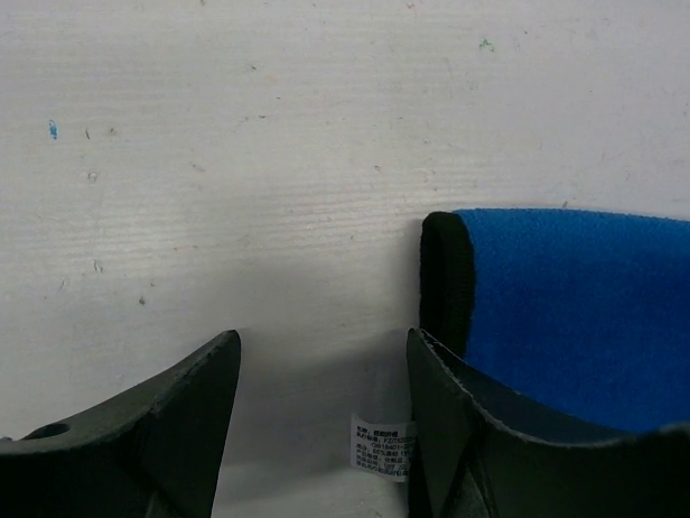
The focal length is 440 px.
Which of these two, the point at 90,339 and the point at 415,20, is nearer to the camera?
the point at 90,339

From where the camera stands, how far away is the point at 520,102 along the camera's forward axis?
17.1cm

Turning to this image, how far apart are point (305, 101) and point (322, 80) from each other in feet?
0.033

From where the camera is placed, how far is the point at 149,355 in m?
0.147

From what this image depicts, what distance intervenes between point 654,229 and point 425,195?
0.087 meters

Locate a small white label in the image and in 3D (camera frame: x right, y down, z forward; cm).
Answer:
(381, 445), at (1.3, 6.8, 15.8)

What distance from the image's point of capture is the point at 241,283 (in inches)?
6.00

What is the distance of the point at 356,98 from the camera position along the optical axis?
161mm

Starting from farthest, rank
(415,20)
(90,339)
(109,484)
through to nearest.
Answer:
(415,20) > (90,339) > (109,484)

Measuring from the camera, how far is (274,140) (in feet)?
0.511

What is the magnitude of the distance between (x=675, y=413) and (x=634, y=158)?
0.103 meters

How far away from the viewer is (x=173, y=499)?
8.7 centimetres

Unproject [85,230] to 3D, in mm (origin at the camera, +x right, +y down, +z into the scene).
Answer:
(-86, -9, 145)

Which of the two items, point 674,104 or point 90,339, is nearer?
point 90,339

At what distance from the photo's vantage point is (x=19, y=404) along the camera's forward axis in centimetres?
14.0

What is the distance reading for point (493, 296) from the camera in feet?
0.479

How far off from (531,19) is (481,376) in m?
0.148

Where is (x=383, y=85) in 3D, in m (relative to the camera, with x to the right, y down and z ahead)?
(0.014, -0.064, 0.162)
